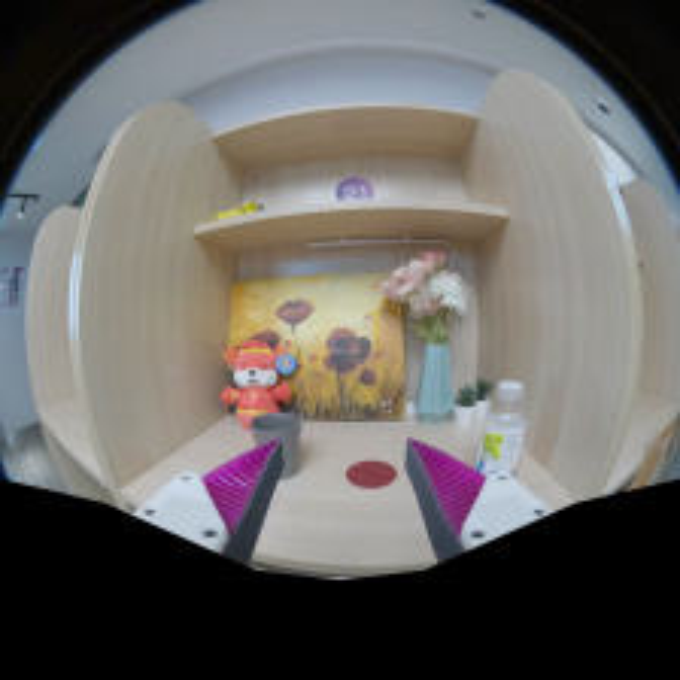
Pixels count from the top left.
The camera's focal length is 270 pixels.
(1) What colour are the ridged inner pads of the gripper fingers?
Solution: The ridged pads are bright purple-magenta.
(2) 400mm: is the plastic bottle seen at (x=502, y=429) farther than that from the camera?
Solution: no
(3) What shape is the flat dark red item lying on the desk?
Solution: It is round.
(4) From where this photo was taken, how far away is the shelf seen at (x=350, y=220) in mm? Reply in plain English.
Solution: The camera sees the shelf seen at (x=350, y=220) at a depth of 573mm.
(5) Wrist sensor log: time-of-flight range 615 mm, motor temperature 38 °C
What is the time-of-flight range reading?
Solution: The time-of-flight range reading is 615 mm.
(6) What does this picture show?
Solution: It shows a light wooden desk cubicle with shelves, a flower painting, a stuffed toy, a vase of flowers and a few other items, with two gripper fingers reaching in from the front.
